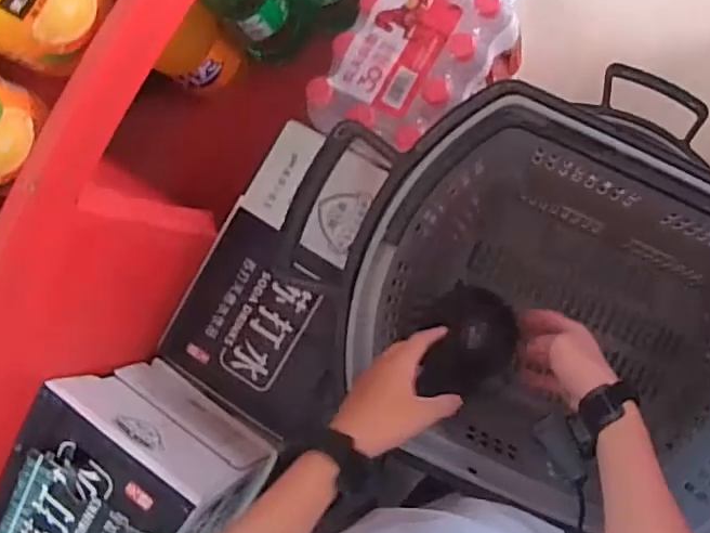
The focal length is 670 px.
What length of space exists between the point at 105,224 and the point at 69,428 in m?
0.199

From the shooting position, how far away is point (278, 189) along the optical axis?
0.770m

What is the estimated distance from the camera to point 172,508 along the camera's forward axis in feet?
1.827

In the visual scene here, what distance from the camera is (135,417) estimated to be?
633 millimetres

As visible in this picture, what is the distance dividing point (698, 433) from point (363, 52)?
24.63 inches

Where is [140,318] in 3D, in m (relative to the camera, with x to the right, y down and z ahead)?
(-0.233, 0.059, 0.698)

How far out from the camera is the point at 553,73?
1245mm

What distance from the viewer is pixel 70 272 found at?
0.535m

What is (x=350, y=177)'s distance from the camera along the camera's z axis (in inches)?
29.84

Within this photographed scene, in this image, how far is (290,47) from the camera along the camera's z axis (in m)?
0.865

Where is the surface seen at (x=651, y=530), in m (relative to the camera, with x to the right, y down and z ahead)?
(0.224, 0.209, 0.448)

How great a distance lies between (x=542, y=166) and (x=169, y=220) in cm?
40.6

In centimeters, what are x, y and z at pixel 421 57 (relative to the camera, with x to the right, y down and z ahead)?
(7.3, -22.8, 70.2)

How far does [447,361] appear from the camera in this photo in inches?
27.93

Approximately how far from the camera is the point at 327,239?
0.756 meters
